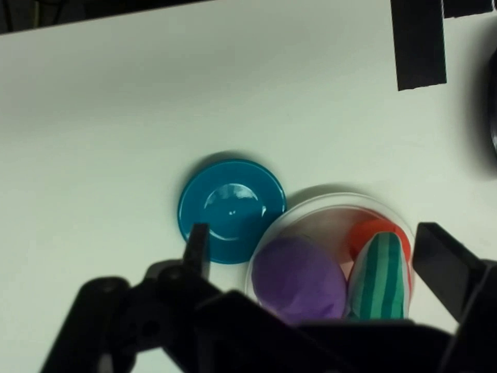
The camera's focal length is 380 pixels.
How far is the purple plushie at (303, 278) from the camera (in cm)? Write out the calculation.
Real span: about 7.6 cm
Endpoints: (252, 284), (343, 274)
Span in the image = sqrt((343 - 252)^2 + (284 - 274)^2) = 92 px
Distance from the camera = focal length * real span / span in the image = 380 * 7.6 / 92 = 31.4 cm
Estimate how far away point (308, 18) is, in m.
0.337
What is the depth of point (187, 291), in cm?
10.7
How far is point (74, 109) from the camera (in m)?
0.322
